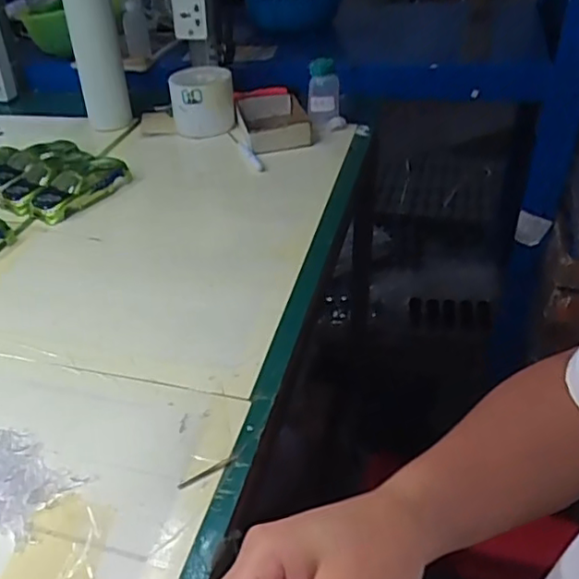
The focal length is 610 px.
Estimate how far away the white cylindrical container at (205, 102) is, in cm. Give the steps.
Edge pixels: (203, 65), (203, 138)
True span ≈ 10.2 cm
Apparent span = 138 − 65 = 73 px
Distance from the camera = focal length × true span ÷ apparent span = 610 × 10.2 ÷ 73 = 85.2 cm
